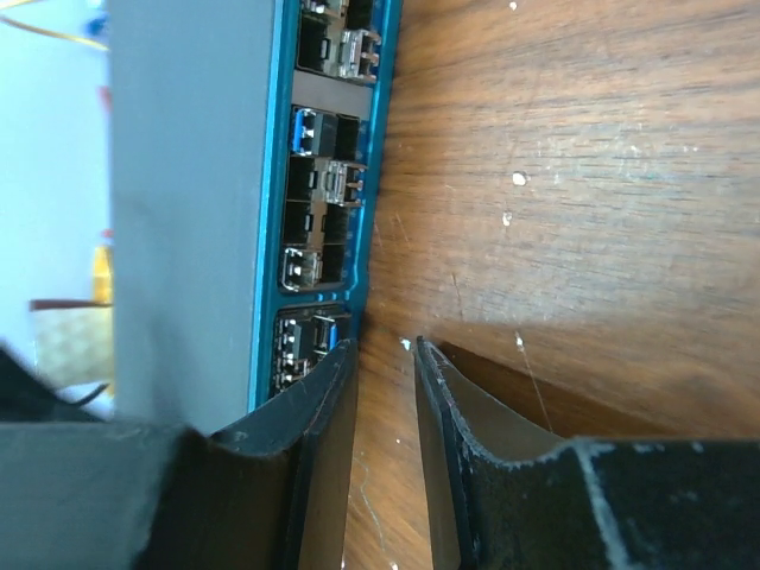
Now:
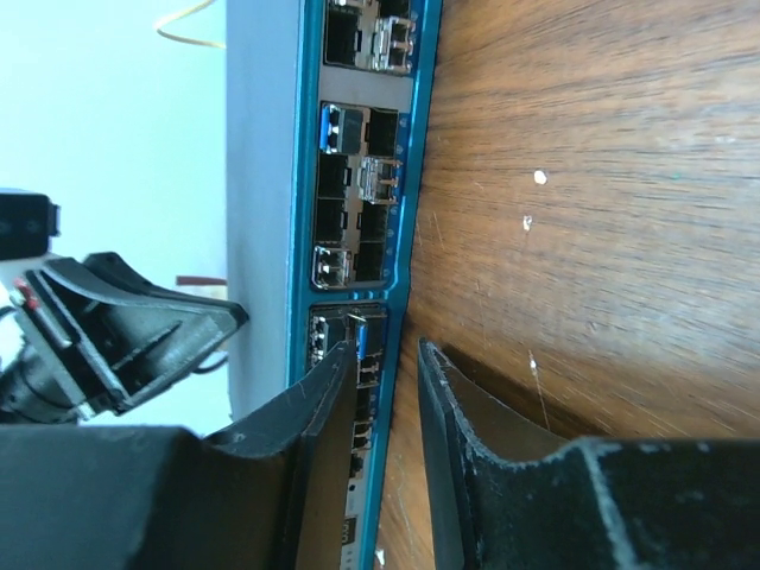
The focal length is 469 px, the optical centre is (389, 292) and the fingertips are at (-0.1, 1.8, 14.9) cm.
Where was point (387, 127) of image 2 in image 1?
[349, 133]
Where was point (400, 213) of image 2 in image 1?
[360, 215]
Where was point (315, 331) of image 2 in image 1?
[283, 335]
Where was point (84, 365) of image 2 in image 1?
out of view
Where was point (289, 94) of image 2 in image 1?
[255, 96]
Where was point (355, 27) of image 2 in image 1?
[323, 36]
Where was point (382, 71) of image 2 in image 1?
[348, 80]
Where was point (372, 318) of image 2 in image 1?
[339, 318]
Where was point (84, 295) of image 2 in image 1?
out of view
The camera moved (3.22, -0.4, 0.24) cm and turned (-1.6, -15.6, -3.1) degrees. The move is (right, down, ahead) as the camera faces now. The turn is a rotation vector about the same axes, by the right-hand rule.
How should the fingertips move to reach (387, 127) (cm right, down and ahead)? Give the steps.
Match in image 1: (349, 133)
Lens distortion: small
With the camera's turn undone = (349, 133) rotated by (1.6, 15.6, 3.1) degrees = (487, 117)
Parallax in x = 487 - 387 = 100 px
Pixels from centre = 487 - 389 = 98 px
Depth = (focal length * move right - pixels from centre * move ahead) / parallax = (469 * 3.22 - 98 * 0.24) / 100 = (1510.18 - 23.52) / 100 = 1486.66 / 100 = 14.9 cm
Right of the camera = (x - centre x) * depth / focal length = (387 - 389) * 14.9 / 469 = -0.1 cm
Down from the camera = (y - centre y) * depth / focal length = (127 - 292) * 14.9 / 469 = -5.2 cm
From the fingertips = (right, down, depth) - fingertips = (-0.1, -5.2, 14.9) - (-0.1, 1.8, 14.9) = (0.0, -7.0, 0.0) cm
Between the fingers? no
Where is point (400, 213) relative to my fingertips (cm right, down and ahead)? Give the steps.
Match in image 1: (360, 215)
Lens distortion: small
With the camera's turn undone = (360, 215) rotated by (1.6, 15.6, 3.1) degrees = (494, 202)
Parallax in x = 494 - 400 = 94 px
Pixels from centre = 494 - 389 = 105 px
Depth = (focal length * move right - pixels from centre * move ahead) / parallax = (469 * 3.22 - 105 * 0.24) / 94 = (1510.18 - 25.2) / 94 = 1484.98 / 94 = 15.8 cm
Right of the camera = (x - centre x) * depth / focal length = (400 - 389) * 15.8 / 469 = 0.4 cm
Down from the camera = (y - centre y) * depth / focal length = (213 - 292) * 15.8 / 469 = -2.7 cm
From the fingertips = (right, down, depth) - fingertips = (0.4, -2.7, 15.8) - (-0.1, 1.8, 14.9) = (0.5, -4.5, 0.9) cm
Between the fingers? no
